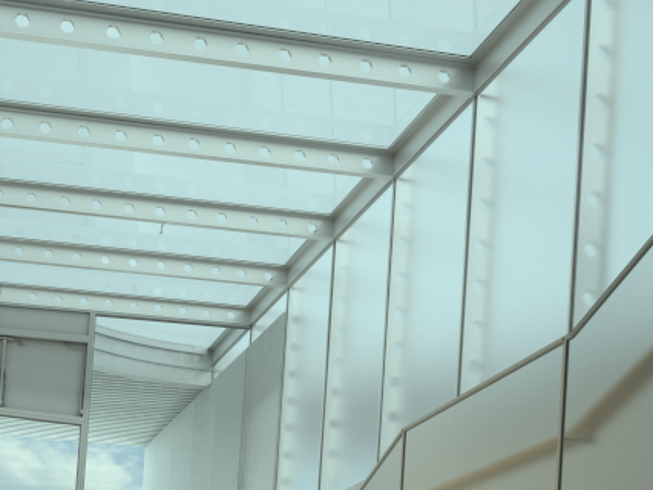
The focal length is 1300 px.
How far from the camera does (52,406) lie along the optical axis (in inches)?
613

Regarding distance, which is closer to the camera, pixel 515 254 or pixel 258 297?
pixel 515 254

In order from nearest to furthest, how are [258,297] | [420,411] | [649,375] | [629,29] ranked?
[649,375], [629,29], [420,411], [258,297]

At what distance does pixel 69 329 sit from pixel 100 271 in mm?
1029

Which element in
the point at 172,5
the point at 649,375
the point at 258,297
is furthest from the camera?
the point at 258,297

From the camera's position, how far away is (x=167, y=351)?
16.2 meters

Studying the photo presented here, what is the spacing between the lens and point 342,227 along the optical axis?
13178 millimetres

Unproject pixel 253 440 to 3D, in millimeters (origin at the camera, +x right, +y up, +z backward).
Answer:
(-853, -2213, -15428)

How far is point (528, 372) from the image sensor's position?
4.73m

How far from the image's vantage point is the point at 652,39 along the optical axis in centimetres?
787

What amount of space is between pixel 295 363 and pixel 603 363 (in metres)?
10.1

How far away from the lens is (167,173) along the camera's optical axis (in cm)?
1246

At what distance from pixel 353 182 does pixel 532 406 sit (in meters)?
8.12

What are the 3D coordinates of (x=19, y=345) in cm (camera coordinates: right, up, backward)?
(-362, -114, -1570)

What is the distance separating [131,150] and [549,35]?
3.70m

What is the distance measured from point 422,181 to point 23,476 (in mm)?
6591

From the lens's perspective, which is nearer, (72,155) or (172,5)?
(172,5)

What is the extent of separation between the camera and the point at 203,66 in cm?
1047

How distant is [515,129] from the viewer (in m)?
9.51

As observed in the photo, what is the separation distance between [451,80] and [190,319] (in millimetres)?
6811

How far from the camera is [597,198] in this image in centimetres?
810

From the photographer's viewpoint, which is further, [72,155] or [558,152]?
[72,155]

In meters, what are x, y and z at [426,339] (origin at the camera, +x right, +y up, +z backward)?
(0.78, -0.72, -10.44)
